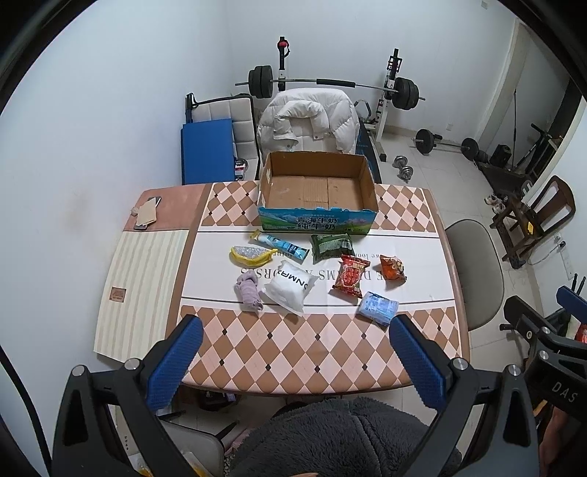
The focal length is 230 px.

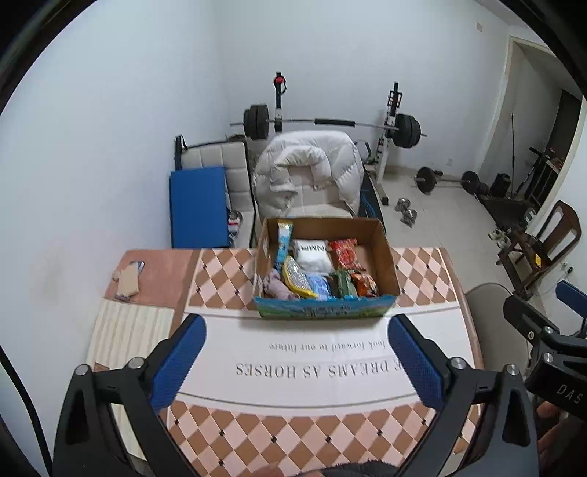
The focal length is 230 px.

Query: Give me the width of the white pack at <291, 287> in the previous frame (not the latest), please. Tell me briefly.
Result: That'd be about 0.092 meters.
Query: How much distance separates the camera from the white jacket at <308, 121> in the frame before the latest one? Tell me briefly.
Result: It's roughly 1.118 meters from the lens.
